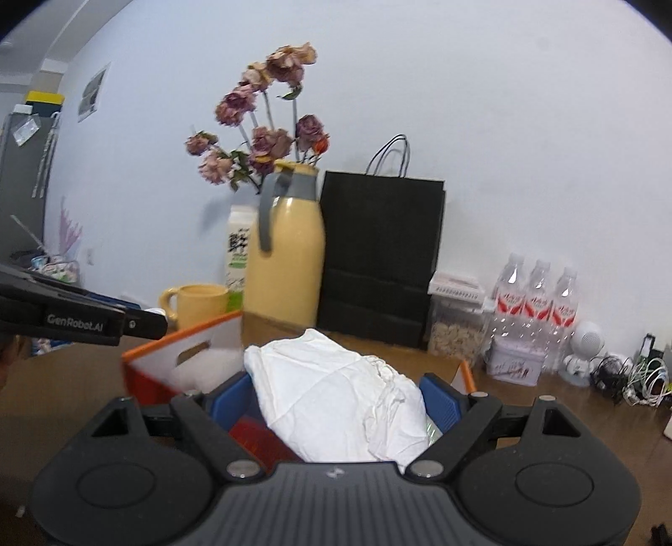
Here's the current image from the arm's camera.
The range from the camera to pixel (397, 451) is 10.7 cm.
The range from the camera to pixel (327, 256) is 62.7 cm.
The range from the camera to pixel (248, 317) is 45.1 cm.
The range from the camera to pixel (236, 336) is 44.6 cm.
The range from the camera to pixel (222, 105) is 55.7 cm.
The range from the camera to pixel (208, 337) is 38.1 cm.
